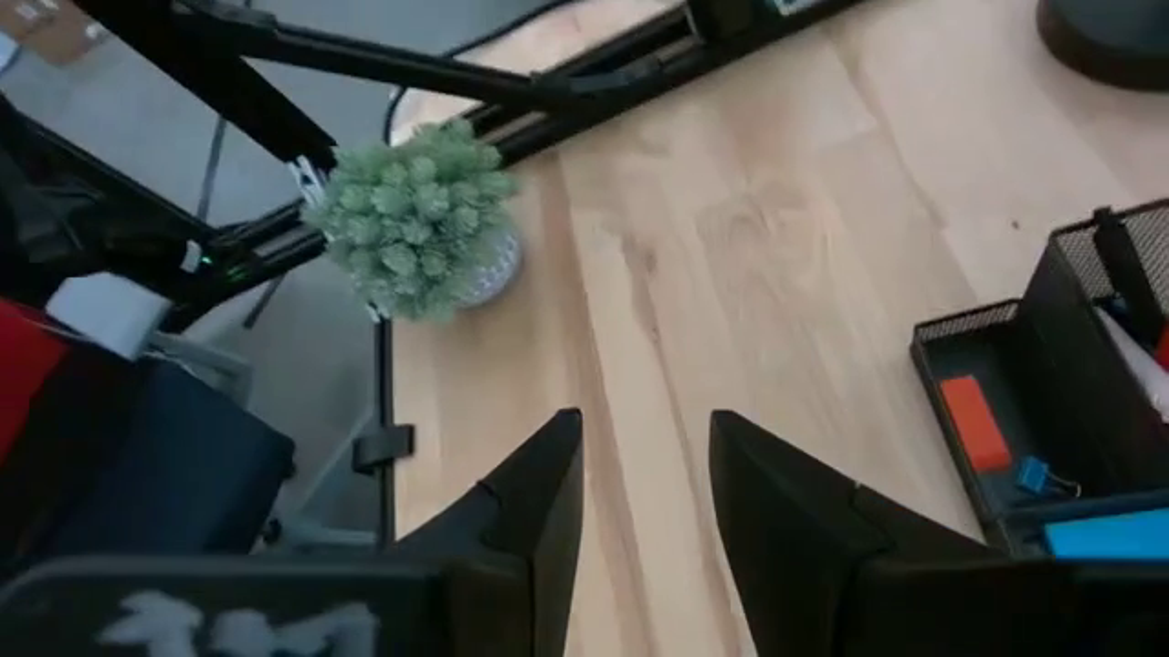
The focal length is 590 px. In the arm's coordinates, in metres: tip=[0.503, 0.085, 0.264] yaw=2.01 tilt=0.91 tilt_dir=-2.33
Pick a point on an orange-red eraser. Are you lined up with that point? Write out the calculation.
Orange-red eraser: at (972, 424)
Where the gripper would land, going straight down: (815, 563)
Error right in the image ≈ 0.090 m
Error up in the image ≈ 0.063 m
Image right, in the arm's axes = (cos(yaw), sin(yaw)) = (cos(2.01), sin(2.01)) = (-0.425, 0.905)
Image up, in the arm's axes = (-sin(yaw), cos(yaw)) = (-0.905, -0.425)
Move = error right * image right + error up * image up = 0.090 * (-0.425, 0.905) + 0.063 * (-0.905, -0.425) = (-0.095, 0.055) m
Target = tip + move = (0.503, 0.085) + (-0.095, 0.055) = (0.408, 0.140) m
Length of the move = sqrt((-0.095)^2 + 0.055^2) = 0.110 m
Lined up (within 0.02 m)? 0.110 >= 0.02, so no
